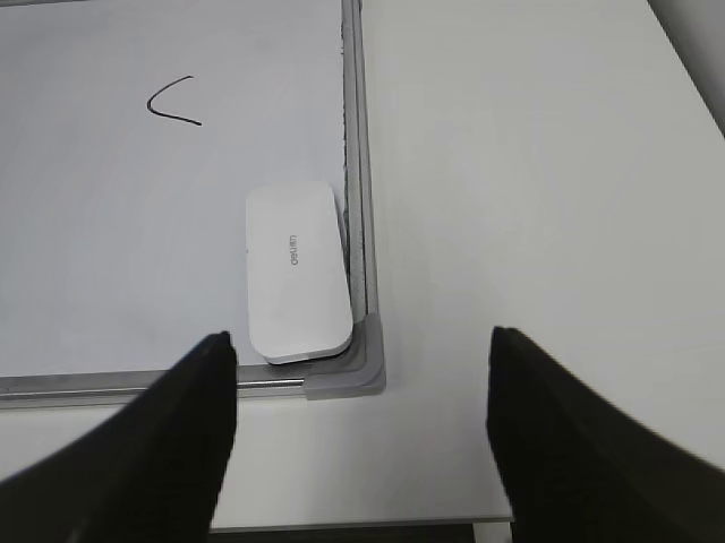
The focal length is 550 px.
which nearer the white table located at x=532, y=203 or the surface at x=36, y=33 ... white table located at x=532, y=203
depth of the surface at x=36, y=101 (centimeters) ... 49
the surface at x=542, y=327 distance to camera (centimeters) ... 35
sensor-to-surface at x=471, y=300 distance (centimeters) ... 36
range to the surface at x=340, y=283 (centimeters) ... 35
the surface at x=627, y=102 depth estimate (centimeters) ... 46
